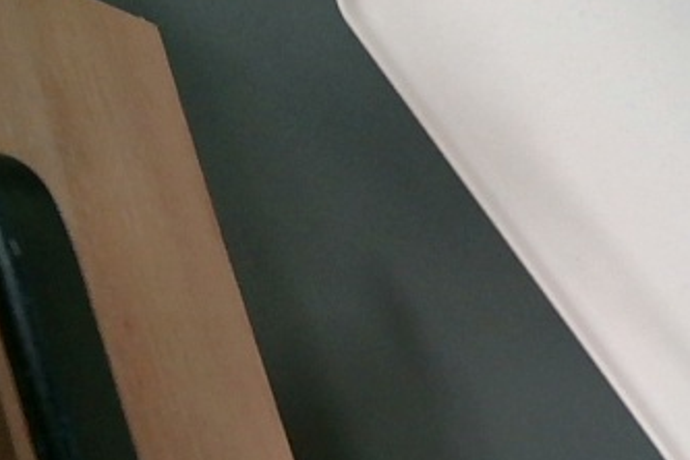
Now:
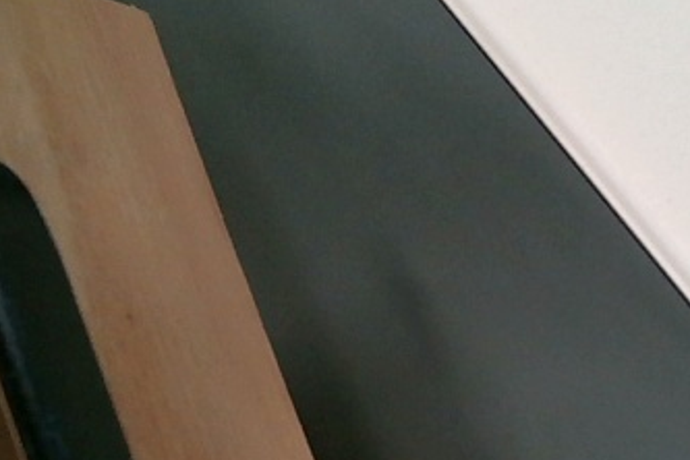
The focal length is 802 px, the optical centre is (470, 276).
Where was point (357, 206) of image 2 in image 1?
[282, 249]
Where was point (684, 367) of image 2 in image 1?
[587, 421]
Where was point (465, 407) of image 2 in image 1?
[378, 450]
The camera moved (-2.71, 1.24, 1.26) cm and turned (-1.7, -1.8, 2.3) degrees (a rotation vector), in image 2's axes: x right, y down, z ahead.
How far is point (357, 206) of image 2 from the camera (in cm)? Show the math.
Match in image 1: (282, 249)
Lens distortion: small
With the camera's turn undone = (282, 249) rotated by (1.7, 1.8, -2.3) degrees = (307, 232)
Shift in x = 307 - 357 = -50 px
Pixels from centre = 307 - 470 = -163 px
Depth = (focal length * move right - pixels from centre * move ahead) / shift = (802 * (-2.71) - (-163) * 1.26) / (-50) = (-2173.42 - (-205.38)) / (-50) = -1968.04 / (-50) = 39.4 cm
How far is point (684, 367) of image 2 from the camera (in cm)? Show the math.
Match in image 1: (587, 421)
Lens distortion: small
With the camera's turn undone = (587, 421) rotated by (1.7, 1.8, -2.3) degrees = (617, 392)
Shift in x = 617 - 684 = -67 px
Pixels from centre = 617 - 470 = 147 px
Depth = (focal length * move right - pixels from centre * move ahead) / shift = (802 * (-2.71) - 147 * 1.26) / (-67) = (-2173.42 - 185.22) / (-67) = -2358.64 / (-67) = 35.2 cm
